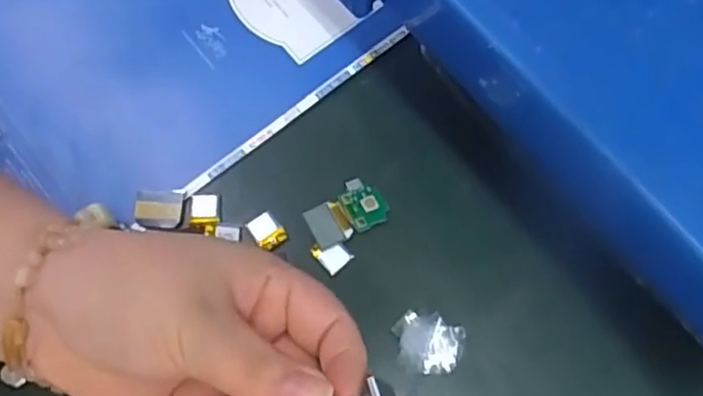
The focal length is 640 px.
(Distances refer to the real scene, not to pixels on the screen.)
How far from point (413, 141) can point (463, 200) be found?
40mm

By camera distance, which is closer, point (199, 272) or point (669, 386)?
point (199, 272)

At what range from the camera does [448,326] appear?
303mm

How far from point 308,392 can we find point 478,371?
0.395ft

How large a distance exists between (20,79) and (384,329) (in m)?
0.226

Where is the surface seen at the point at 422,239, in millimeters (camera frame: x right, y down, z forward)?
(35, 20, 315)

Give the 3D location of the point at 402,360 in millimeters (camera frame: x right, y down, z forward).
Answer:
(24, 76, 301)

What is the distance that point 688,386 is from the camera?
30.0 centimetres

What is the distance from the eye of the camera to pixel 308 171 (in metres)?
0.320

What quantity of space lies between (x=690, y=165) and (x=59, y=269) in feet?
0.796

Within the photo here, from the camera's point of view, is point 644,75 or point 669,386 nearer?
point 644,75

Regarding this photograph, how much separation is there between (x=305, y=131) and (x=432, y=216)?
78mm

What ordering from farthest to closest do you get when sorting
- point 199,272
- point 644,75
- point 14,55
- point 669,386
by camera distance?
1. point 14,55
2. point 669,386
3. point 644,75
4. point 199,272

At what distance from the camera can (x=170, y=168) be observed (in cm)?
32.0

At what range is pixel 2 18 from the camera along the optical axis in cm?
34.2

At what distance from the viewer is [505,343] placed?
29.9cm

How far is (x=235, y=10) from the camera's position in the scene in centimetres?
34.4

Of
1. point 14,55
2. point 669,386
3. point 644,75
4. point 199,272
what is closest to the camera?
point 199,272

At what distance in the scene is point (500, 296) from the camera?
0.996ft

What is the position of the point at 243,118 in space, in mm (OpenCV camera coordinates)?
(-55, -41, 326)

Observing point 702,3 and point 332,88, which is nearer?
point 702,3

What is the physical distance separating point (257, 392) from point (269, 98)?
168 mm

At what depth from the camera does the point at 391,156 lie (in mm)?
328
